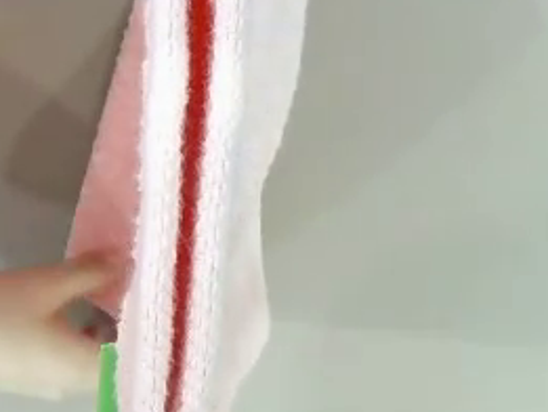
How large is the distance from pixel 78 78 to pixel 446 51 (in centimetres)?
25.8

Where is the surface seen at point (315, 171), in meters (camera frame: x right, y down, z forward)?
(0.029, -0.023, 0.514)

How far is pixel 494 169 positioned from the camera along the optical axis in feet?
1.647

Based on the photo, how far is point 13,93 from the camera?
1.745 ft

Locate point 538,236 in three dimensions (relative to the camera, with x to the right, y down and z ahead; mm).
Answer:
(182, 21, 502)

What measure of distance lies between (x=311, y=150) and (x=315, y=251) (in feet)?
0.223

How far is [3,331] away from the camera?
0.420 metres

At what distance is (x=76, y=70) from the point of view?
0.526 m

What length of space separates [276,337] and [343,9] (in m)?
0.228

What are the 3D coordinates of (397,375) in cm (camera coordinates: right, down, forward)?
(8.8, 11.7, 51.8)

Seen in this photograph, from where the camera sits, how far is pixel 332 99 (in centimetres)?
51.0

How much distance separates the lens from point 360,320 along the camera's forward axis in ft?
1.701

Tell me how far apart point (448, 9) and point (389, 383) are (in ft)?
0.845

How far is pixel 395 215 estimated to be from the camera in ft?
1.676

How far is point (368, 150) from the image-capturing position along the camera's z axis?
50.9 cm

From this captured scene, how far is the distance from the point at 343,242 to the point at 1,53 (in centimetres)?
28.4

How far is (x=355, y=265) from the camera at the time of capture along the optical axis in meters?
0.516

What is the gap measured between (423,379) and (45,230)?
29.1cm
